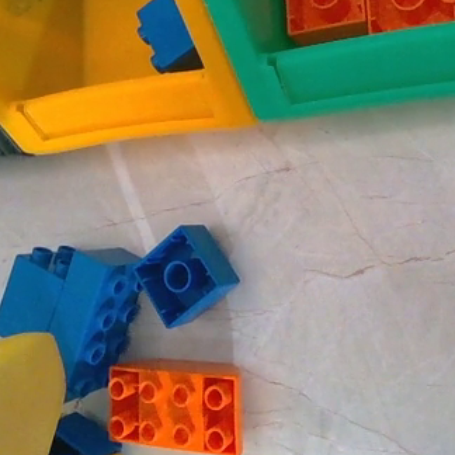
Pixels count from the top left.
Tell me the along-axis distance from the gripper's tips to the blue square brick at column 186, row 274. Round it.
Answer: 5 in.
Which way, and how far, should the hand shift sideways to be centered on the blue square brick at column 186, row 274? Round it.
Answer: Left: 2 in.
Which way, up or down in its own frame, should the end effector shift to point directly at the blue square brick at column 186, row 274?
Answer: Down.
